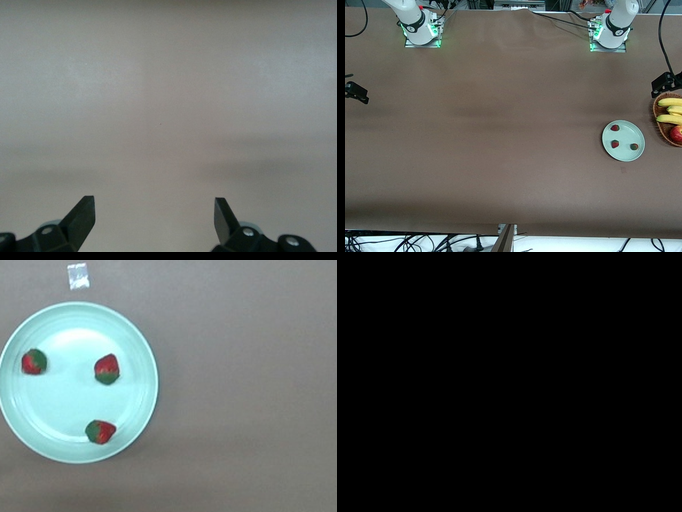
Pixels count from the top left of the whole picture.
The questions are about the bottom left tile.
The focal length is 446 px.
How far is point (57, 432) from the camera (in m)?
0.57
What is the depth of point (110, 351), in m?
0.56
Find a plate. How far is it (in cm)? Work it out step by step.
Pixel: (63, 407)
Edge pixels: (20, 325), (134, 439)
Apparent size = √((134 − 20)² + (439 − 325)²) = 161 px
Physical size ≈ 19.8 cm
Depth = focal length × physical size ÷ apparent size = 446 × 19.8 ÷ 161 = 54.8 cm
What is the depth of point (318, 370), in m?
0.57
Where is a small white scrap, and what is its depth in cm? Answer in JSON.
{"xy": [79, 276], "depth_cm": 55.6}
